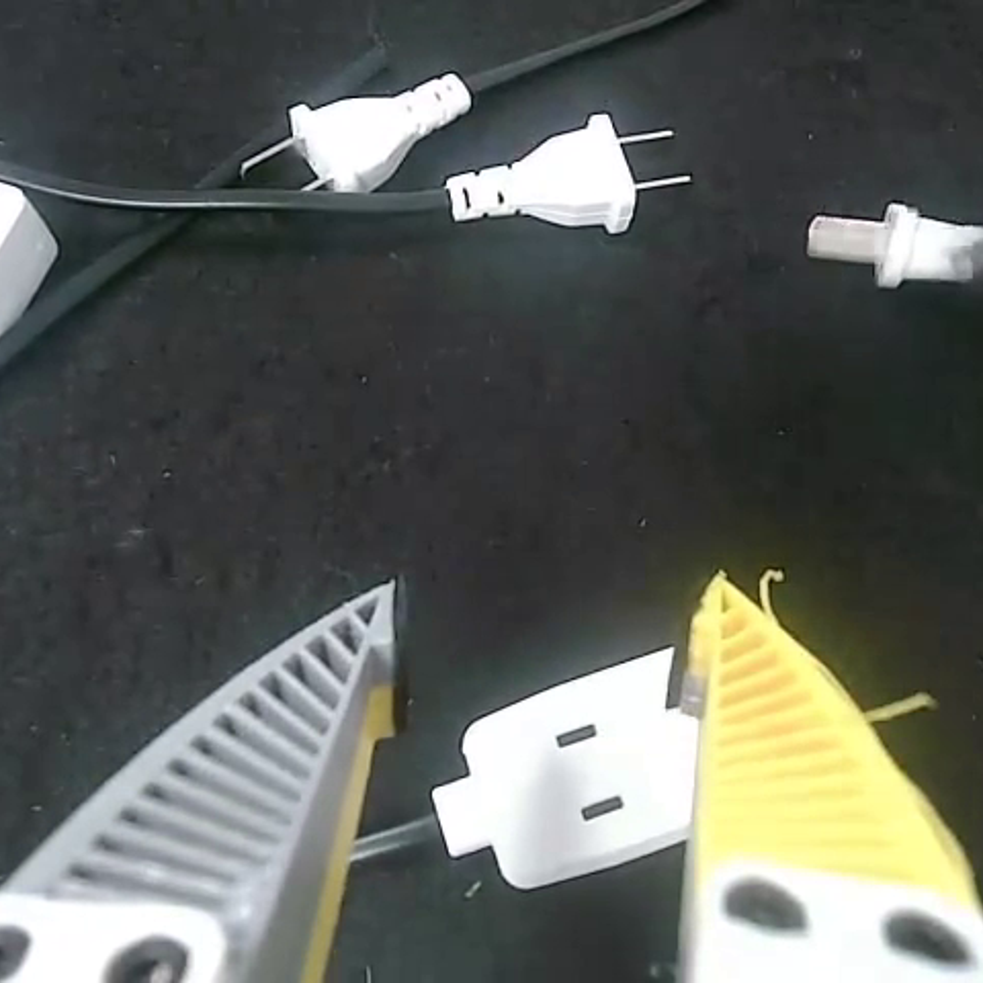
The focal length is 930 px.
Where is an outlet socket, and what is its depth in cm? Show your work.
Position in the image: (566, 787)
Endpoints: (541, 694), (599, 868)
Size in pixels = sqrt((599 - 541)**2 + (868 - 694)**2) = 183 px
True size ~ 2.8 cm
Depth = focal length * true size / size in pixels = 930 * 2.8 / 183 = 14.2 cm
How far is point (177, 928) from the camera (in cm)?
6.6
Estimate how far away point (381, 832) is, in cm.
15.8
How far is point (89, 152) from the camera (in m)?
0.205
